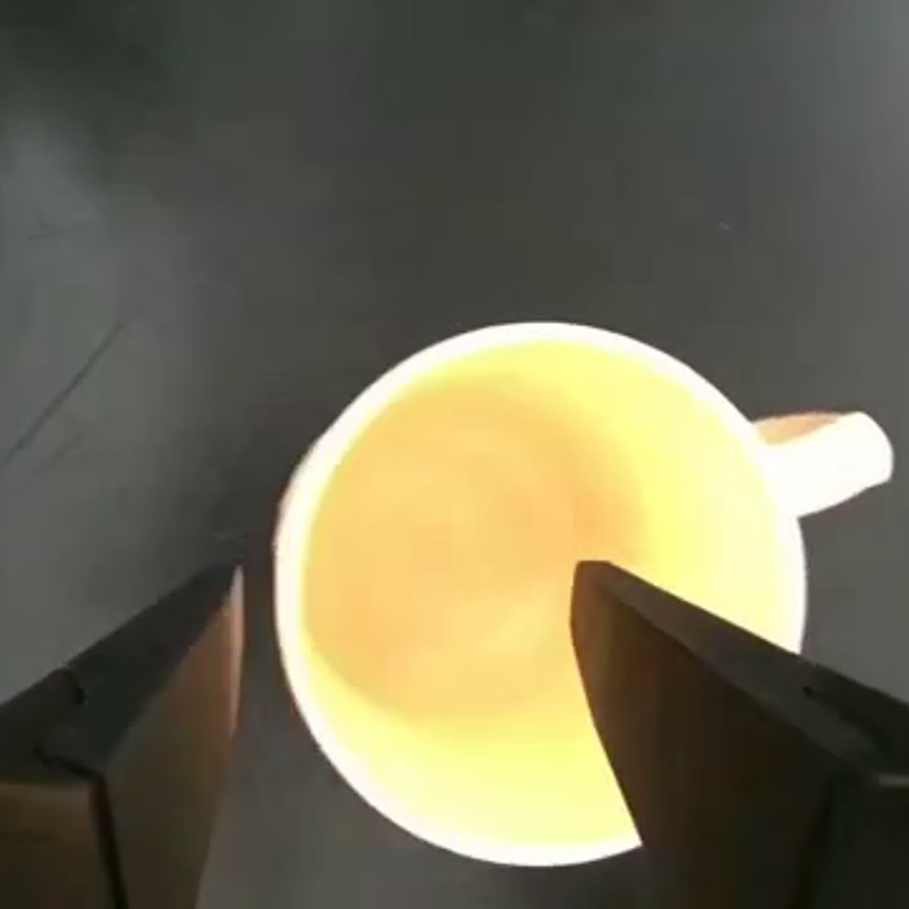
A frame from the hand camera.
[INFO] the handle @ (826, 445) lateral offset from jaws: Right 8.1 centimeters
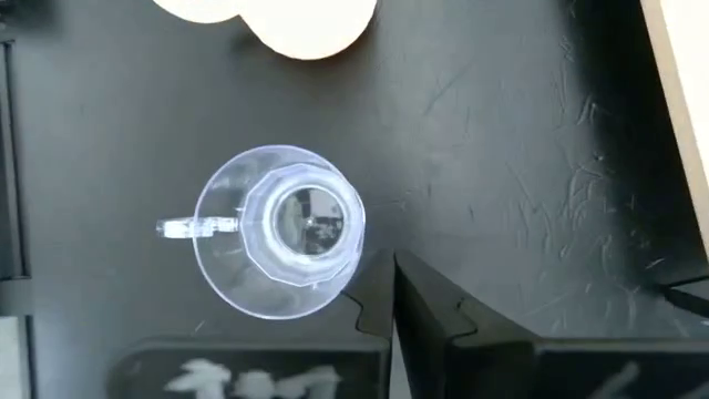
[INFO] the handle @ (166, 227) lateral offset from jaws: Left 13.8 centimeters
